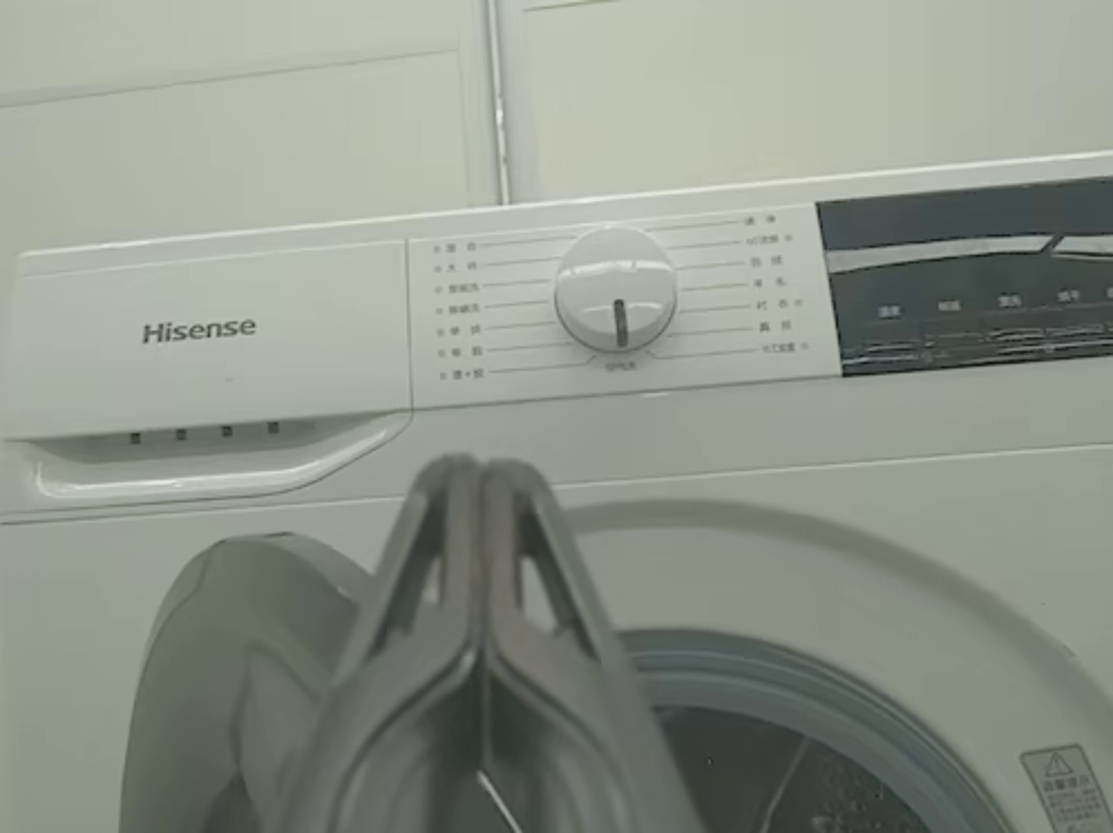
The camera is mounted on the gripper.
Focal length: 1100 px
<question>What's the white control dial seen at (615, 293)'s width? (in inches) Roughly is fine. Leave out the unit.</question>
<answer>2</answer>
